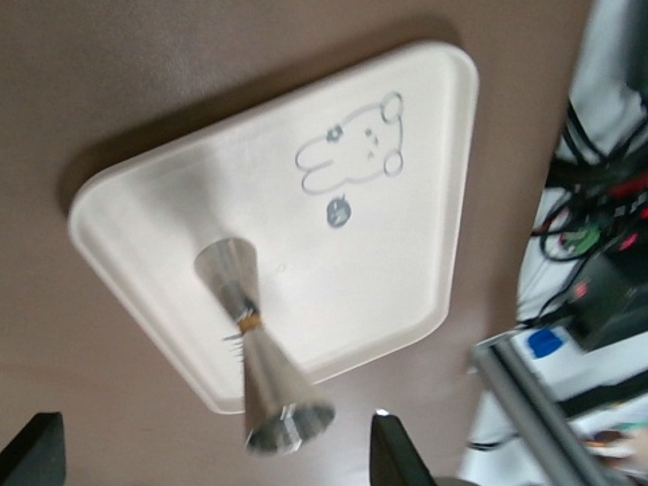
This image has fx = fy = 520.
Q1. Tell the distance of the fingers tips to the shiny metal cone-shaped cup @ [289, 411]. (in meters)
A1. 0.063 m.

